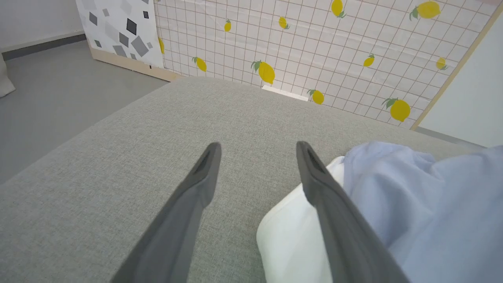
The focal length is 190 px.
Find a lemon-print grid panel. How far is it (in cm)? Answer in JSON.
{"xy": [334, 46], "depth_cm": 74.7}
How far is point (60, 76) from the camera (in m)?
1.045
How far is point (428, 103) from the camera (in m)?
0.745
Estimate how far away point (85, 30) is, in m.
1.089
